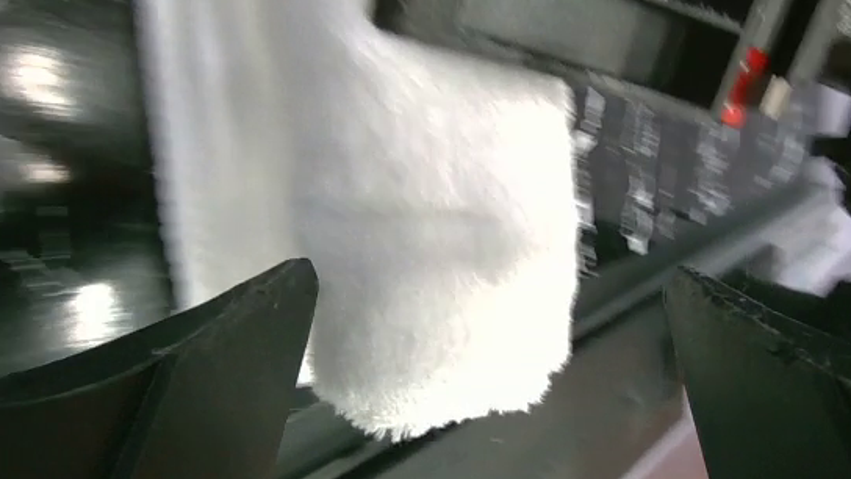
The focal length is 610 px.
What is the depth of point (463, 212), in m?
0.155
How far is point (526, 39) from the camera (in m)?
0.132
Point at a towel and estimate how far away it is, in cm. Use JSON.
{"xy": [459, 169], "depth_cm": 15.0}
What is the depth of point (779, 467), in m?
0.092
